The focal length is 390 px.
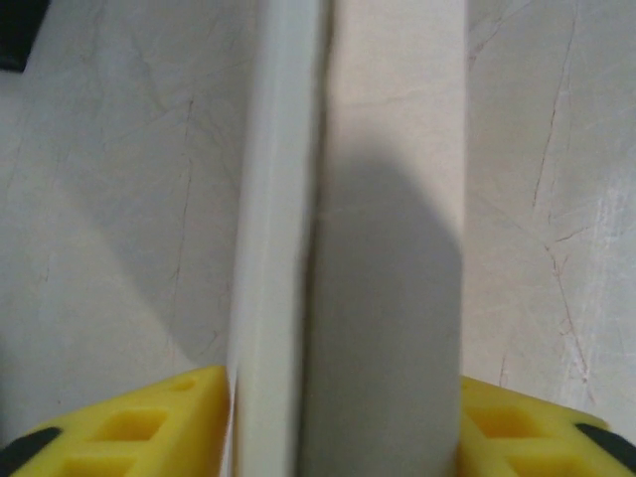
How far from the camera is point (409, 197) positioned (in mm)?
62

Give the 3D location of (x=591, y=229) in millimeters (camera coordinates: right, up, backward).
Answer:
(122, 5, -169)

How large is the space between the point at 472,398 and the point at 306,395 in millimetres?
33

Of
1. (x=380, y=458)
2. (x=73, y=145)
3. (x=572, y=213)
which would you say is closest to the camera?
(x=380, y=458)

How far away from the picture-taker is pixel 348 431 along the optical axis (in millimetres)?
60

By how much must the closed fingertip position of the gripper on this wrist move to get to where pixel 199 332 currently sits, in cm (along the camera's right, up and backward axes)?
(-5.7, -1.1, -10.1)

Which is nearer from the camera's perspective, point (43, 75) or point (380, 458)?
point (380, 458)

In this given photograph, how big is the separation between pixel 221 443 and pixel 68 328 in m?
0.163

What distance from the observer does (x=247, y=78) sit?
0.714 feet

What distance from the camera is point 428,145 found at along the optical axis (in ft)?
0.205

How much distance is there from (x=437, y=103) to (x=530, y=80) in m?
0.160

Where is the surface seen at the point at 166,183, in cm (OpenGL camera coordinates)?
(-8.0, 3.1, -21.4)

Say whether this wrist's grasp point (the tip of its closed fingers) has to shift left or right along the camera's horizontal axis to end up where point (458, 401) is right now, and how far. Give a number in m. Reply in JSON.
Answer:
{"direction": "right", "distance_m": 0.023}

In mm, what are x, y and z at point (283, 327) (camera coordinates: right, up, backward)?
(-5, -14, -62)

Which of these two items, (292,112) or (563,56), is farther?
(563,56)

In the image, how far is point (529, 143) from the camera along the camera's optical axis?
0.181 meters

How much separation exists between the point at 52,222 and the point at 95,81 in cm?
9.0

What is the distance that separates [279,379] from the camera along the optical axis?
0.061m

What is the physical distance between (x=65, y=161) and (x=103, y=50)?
0.075m

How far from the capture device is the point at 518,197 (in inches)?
6.98

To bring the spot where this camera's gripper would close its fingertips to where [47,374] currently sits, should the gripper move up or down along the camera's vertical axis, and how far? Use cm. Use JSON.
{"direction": "down", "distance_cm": 3.6}

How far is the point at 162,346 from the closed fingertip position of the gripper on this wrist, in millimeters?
130

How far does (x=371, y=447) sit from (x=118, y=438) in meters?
0.046

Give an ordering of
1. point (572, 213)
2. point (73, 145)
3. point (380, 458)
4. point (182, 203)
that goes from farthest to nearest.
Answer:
point (73, 145)
point (182, 203)
point (572, 213)
point (380, 458)

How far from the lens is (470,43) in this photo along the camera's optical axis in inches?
7.74

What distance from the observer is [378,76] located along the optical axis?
0.207 feet

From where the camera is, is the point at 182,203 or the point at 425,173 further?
the point at 182,203
